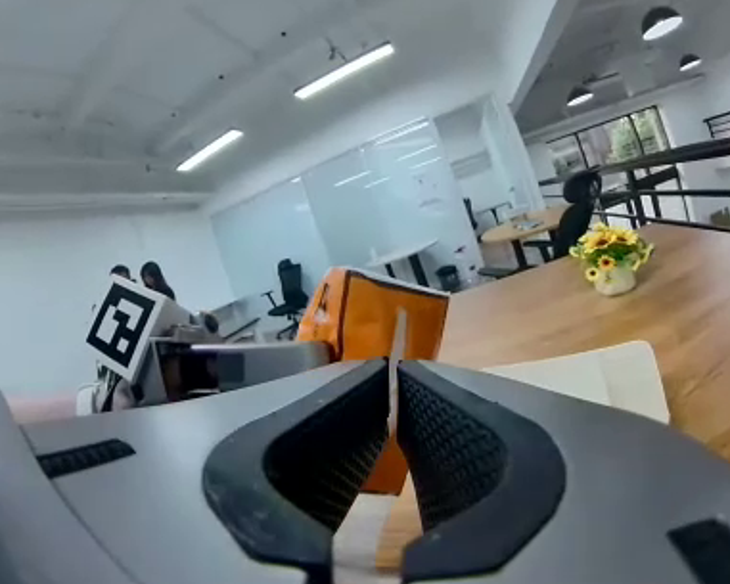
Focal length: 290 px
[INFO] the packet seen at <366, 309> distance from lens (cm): 21.1
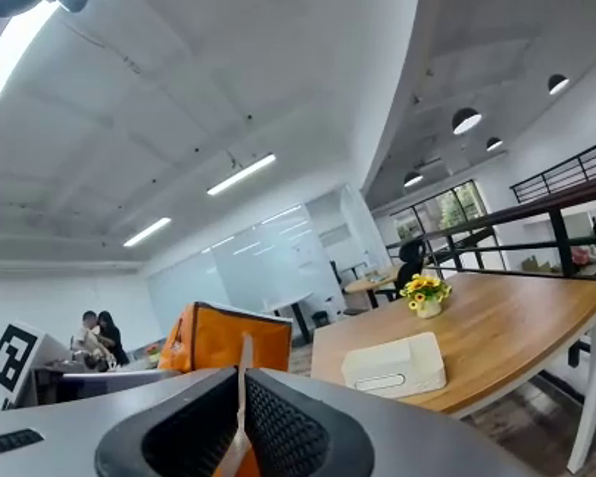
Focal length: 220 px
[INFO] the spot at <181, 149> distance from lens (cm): 321.1
